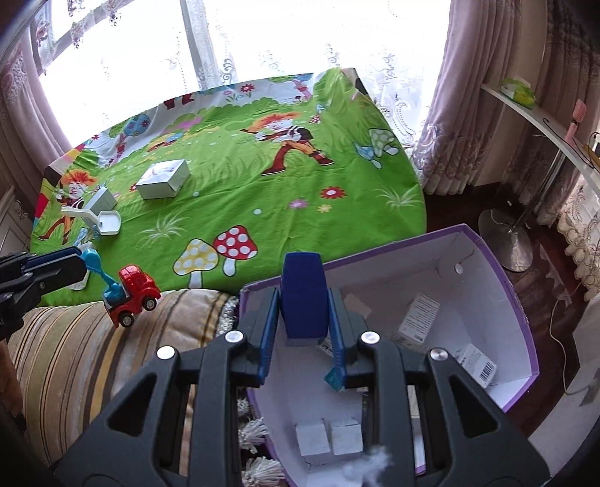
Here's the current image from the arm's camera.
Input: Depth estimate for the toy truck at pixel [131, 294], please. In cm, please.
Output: 14 cm
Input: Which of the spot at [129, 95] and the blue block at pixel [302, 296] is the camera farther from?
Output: The spot at [129, 95]
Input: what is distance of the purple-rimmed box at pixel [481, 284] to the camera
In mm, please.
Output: 244 mm
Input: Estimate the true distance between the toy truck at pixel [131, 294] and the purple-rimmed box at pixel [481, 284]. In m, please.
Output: 0.40 m
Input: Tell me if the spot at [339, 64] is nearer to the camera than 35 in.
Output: Yes
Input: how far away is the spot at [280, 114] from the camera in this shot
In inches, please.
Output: 20 in
